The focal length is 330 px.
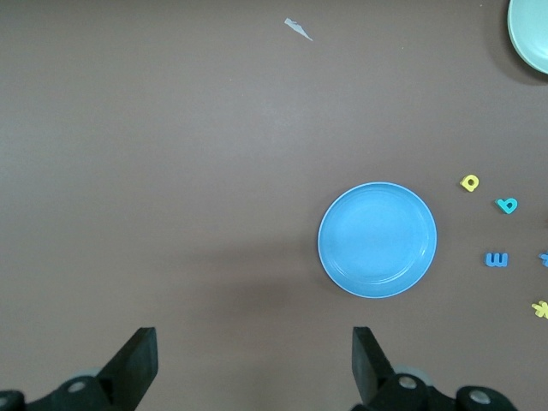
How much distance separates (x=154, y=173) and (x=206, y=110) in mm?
139

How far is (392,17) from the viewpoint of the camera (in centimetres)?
53.0

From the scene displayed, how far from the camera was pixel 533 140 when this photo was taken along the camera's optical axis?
21.64 inches

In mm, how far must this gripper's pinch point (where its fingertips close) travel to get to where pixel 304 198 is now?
414

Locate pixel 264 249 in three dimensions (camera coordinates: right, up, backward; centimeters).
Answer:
(-2.2, -7.0, -57.7)

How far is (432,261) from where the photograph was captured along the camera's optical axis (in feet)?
1.89

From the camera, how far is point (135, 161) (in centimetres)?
56.1

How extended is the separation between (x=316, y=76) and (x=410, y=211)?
0.27 m

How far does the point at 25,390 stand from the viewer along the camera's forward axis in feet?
1.99

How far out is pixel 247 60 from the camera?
54.0 centimetres

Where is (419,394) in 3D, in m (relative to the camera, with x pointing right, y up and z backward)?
(0.043, -0.055, -0.099)

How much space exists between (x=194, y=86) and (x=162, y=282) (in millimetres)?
343

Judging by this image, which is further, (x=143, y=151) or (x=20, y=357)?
(x=20, y=357)

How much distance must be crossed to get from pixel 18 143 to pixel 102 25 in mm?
245

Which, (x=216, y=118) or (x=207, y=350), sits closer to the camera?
(x=216, y=118)

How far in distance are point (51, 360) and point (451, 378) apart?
732 mm

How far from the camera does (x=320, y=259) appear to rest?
0.55 metres

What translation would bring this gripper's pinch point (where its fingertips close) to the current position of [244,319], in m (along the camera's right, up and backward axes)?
(-0.047, -0.135, -0.427)

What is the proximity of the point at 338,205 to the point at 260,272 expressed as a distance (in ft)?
0.58

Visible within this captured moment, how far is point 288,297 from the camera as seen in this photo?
586 mm

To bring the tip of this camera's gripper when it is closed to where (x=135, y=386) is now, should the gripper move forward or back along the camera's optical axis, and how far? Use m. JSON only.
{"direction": "back", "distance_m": 0.036}

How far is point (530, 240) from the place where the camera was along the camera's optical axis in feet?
1.87

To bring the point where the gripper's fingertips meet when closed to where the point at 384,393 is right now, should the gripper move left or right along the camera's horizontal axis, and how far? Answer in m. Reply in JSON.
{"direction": "right", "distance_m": 0.043}

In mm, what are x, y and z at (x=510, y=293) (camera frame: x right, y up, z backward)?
(414, -148, -581)

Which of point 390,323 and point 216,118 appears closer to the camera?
point 216,118
